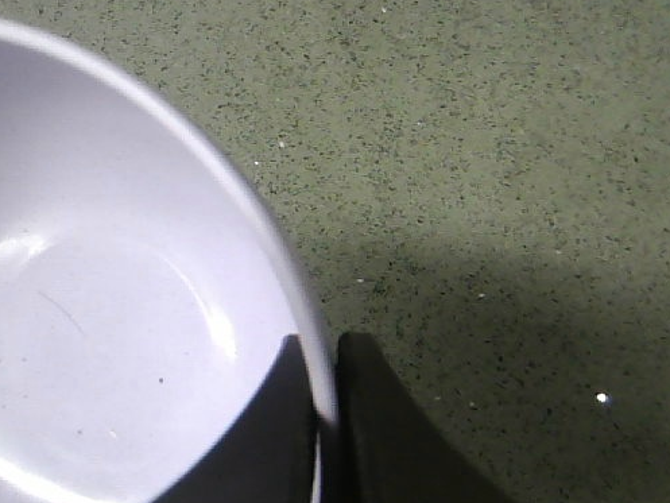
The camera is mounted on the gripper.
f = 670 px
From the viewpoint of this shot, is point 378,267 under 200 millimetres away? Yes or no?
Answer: no
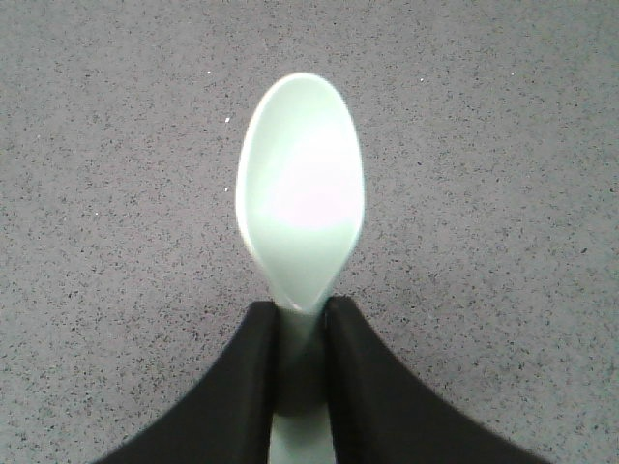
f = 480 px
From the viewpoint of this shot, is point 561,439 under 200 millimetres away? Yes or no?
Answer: no
